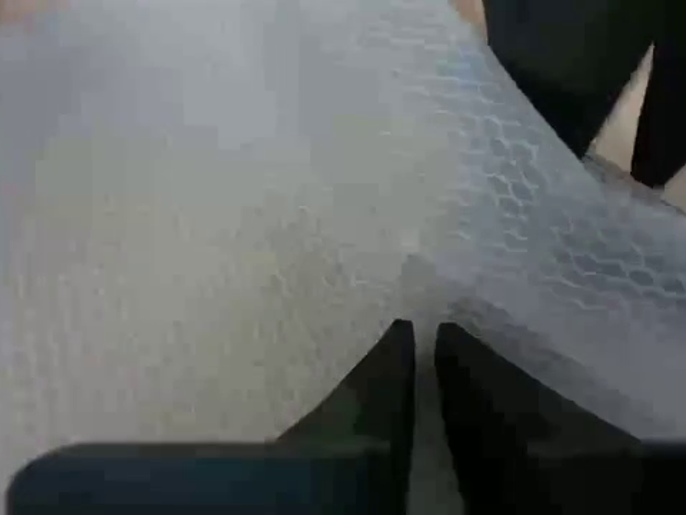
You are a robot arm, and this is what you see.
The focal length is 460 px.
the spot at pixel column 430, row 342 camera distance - 4.2 inches
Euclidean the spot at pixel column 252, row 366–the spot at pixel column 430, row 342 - 1.6 inches
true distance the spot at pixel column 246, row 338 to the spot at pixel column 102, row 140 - 2.7 inches
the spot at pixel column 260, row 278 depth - 4.5 inches
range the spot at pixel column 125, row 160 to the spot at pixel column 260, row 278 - 2.0 inches
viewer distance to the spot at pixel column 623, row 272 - 4.5 inches
